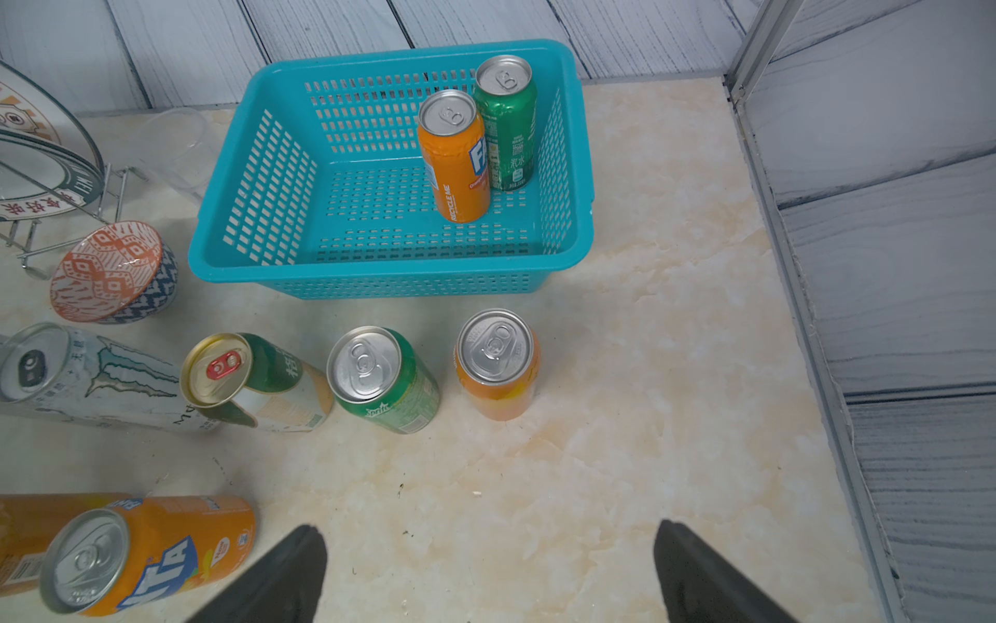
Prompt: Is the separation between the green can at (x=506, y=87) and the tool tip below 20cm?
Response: no

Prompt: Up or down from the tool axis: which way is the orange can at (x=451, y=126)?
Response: Move the gripper up.

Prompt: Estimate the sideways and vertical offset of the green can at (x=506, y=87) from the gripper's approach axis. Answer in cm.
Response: Move 1.1cm to the right and 13.3cm up.

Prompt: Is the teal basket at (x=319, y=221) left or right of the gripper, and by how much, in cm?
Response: Should be 21.5cm to the left.

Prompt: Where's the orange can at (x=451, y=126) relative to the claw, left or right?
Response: Hmm, left.

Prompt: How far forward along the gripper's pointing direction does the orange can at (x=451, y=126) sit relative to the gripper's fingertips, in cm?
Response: The orange can at (x=451, y=126) is 29.2cm ahead.

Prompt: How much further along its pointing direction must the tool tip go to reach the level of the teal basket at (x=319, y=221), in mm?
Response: Around 377mm to go.

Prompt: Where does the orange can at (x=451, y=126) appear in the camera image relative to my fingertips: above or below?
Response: In the camera image, the orange can at (x=451, y=126) is above the fingertips.

